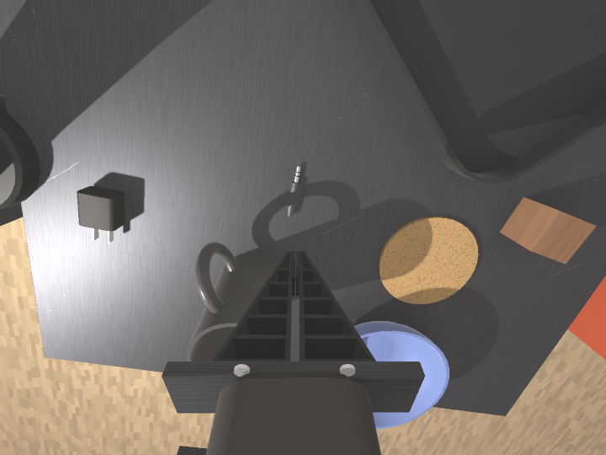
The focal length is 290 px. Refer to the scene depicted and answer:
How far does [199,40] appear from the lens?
20.9cm

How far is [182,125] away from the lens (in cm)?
23.1

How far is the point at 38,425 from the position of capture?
1.443m

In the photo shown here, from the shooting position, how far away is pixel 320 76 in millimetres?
221

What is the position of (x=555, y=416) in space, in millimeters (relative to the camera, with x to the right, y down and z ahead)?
(1357, 1014, 1547)

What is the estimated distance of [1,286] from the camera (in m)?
1.134

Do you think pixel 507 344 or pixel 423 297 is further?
pixel 507 344

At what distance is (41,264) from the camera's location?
0.901 feet

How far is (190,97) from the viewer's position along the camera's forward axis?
0.224 meters

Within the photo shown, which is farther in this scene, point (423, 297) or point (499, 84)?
point (423, 297)

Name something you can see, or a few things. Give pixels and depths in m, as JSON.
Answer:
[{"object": "block", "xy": [546, 230], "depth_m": 0.234}, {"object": "plug", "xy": [294, 193], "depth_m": 0.248}, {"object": "mug", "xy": [232, 295], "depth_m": 0.214}, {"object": "coaster", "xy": [427, 259], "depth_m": 0.281}]

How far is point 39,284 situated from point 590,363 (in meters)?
2.089

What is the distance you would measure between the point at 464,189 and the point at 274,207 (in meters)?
0.171

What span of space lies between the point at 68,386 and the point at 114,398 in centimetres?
21.0

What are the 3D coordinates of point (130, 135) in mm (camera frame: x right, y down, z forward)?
(-139, -74, 233)

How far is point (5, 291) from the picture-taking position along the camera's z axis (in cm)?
114.5

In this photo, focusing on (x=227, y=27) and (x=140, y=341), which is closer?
(x=227, y=27)

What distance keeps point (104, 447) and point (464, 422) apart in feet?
6.284
